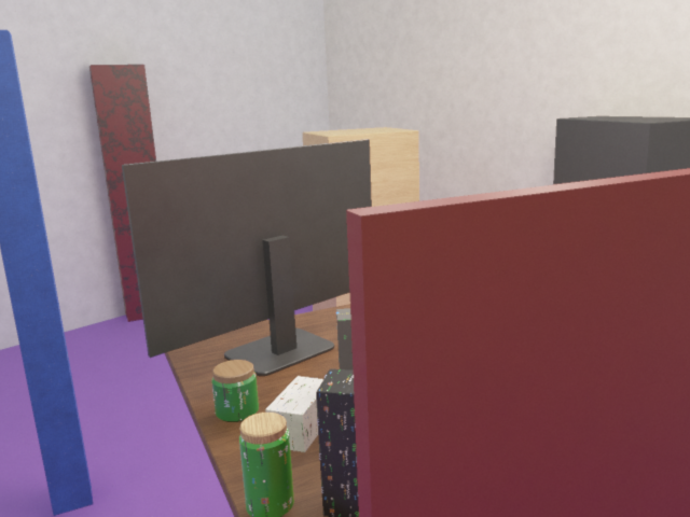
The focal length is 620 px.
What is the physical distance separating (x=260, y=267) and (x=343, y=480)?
61.9cm

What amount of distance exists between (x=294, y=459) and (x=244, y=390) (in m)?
0.178

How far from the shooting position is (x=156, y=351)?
126.2cm

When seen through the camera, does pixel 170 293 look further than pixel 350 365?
Yes

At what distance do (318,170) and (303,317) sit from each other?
17.35 inches

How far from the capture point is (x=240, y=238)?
1.344 meters

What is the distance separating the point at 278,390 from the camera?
129.0cm

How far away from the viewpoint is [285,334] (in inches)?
56.57

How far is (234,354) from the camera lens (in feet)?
4.758

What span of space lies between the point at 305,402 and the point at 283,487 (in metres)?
0.208

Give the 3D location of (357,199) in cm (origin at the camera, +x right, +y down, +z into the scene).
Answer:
(3.1, -14.7, 154.7)

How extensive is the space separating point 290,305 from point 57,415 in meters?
1.110

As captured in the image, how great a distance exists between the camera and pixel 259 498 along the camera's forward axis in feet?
2.914

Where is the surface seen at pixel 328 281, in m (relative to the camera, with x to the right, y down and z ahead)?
(-0.041, 0.057, 1.531)

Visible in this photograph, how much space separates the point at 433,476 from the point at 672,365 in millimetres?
230

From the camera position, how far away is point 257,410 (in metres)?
1.197

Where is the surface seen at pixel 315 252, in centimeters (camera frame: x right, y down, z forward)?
(-7.1, -1.4, 148.8)

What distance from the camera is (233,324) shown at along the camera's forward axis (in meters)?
1.371

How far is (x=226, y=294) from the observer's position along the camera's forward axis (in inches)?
53.00
